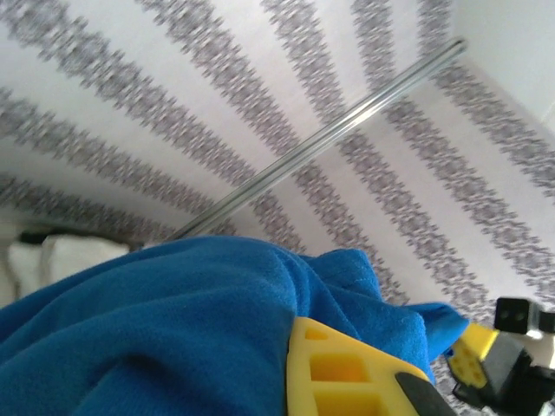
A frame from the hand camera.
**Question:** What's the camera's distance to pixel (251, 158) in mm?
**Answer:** Depth: 811 mm.

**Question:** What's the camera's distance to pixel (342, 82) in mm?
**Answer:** Depth: 739 mm.

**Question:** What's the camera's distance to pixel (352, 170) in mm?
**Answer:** Depth: 824 mm.

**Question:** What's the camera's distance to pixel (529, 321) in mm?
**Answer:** Depth: 358 mm.

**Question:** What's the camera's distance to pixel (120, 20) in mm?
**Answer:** Depth: 422 mm.

